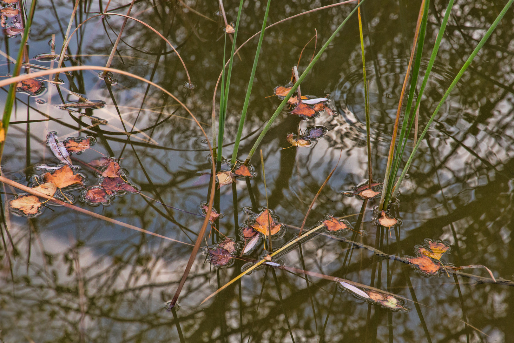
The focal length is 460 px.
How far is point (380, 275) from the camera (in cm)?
51.1
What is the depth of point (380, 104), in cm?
69.4
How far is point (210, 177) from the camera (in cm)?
58.7
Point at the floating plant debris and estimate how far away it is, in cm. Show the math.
Position in the image: (63, 177)
Edge pixels: (42, 176), (83, 178)
Size in the image = sqrt((83 - 42)**2 + (178 - 176)**2) = 41 px
Physical size ~ 5.0 cm
Distance = focal length * physical size / size in the image = 460 * 5.0 / 41 = 56.1 cm
